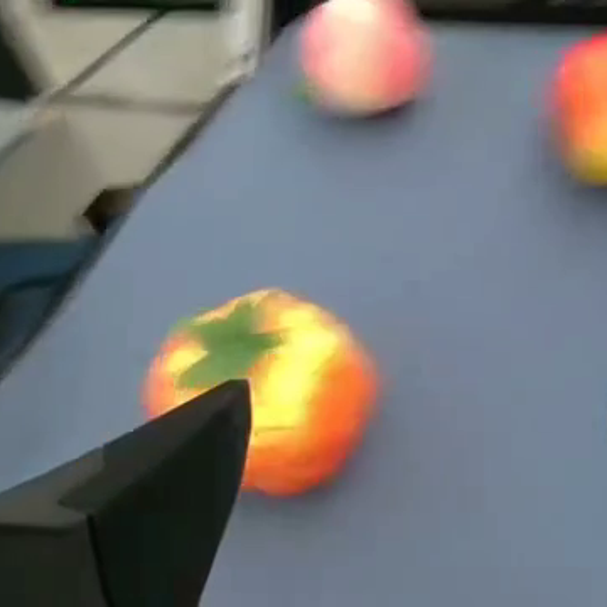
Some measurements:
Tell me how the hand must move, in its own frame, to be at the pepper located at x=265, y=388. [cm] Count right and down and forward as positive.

(-4.8, 3.4, 6.5)

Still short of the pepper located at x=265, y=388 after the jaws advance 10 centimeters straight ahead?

no

